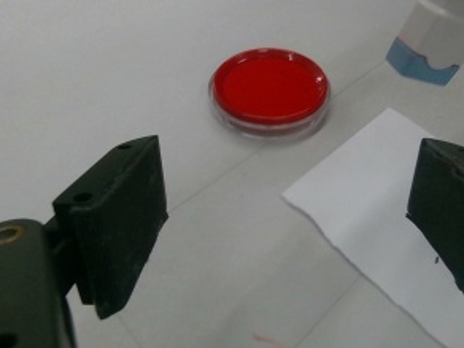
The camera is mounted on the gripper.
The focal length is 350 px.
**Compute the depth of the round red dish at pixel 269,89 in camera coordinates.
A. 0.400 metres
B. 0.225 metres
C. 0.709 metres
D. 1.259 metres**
B.

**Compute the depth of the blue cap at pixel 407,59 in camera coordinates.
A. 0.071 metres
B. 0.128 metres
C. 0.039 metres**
B.

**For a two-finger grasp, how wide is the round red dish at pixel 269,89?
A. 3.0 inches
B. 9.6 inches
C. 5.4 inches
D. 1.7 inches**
A.

